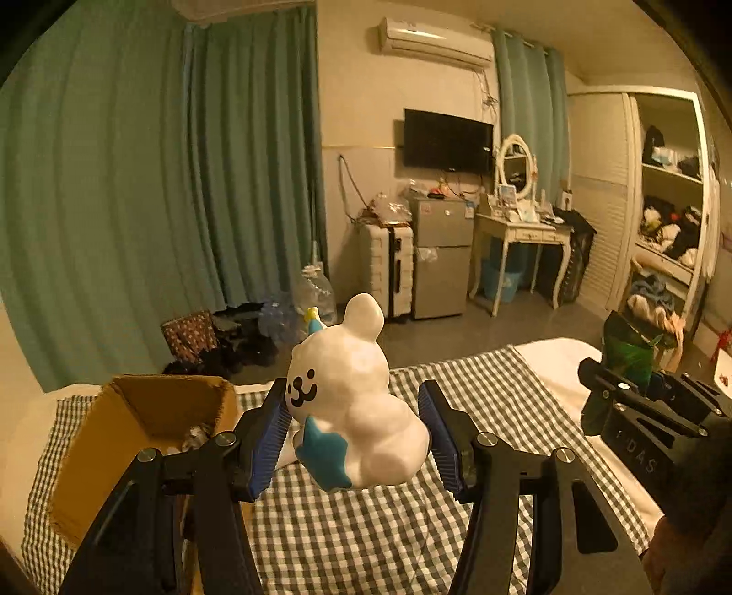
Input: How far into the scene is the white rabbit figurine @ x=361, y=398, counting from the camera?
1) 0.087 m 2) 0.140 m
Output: 1
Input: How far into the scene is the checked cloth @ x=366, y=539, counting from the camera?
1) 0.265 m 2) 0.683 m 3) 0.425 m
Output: 1
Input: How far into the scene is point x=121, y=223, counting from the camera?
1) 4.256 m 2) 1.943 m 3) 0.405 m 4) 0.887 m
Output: 4
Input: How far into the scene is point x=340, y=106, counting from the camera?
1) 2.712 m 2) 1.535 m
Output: 2
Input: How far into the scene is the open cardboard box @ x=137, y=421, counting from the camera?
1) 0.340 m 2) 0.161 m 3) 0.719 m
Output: 1
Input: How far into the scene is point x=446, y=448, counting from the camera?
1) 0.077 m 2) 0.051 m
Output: 1
